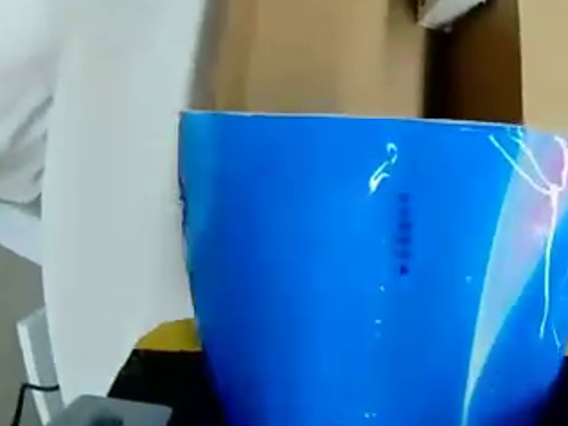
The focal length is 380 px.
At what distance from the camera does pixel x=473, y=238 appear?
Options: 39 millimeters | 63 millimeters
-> 63 millimeters
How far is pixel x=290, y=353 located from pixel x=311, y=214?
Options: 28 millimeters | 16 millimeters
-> 28 millimeters
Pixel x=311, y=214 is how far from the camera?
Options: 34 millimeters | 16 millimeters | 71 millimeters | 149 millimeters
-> 71 millimeters
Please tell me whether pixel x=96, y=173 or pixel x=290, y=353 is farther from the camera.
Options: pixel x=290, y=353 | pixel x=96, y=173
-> pixel x=96, y=173
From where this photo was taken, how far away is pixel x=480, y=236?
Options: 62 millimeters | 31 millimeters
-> 62 millimeters
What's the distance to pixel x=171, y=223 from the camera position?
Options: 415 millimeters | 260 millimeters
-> 260 millimeters
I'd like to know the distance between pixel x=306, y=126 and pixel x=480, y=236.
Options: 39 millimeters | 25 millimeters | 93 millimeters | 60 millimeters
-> 39 millimeters
